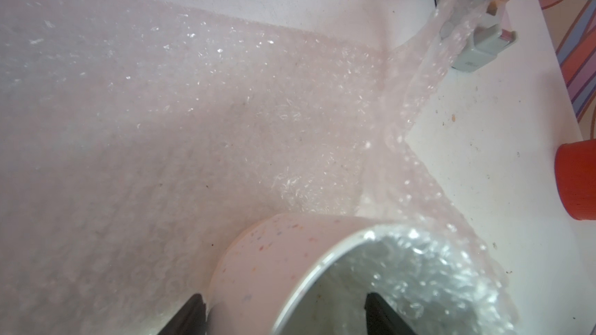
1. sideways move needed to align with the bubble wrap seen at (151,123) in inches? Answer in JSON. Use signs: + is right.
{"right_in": -2.9}
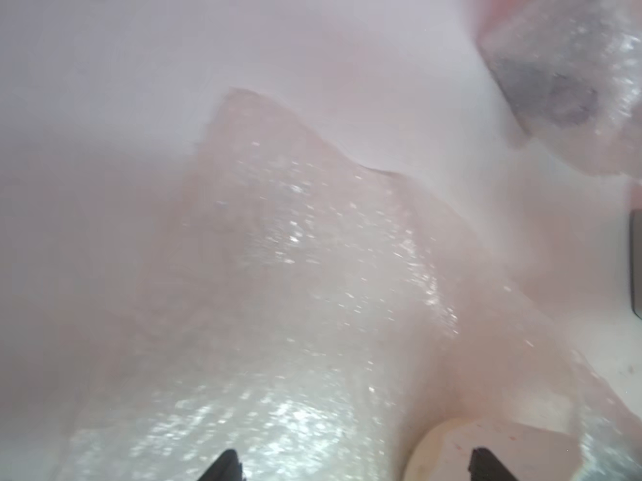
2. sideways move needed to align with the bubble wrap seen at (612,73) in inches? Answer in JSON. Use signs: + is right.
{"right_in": 6.8}
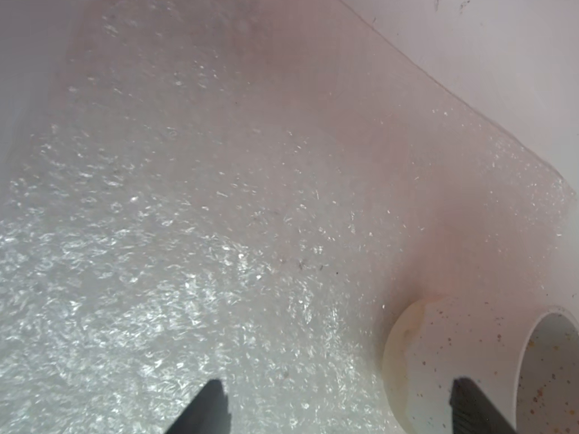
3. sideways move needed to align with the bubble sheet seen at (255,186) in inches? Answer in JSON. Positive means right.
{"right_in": -1.7}
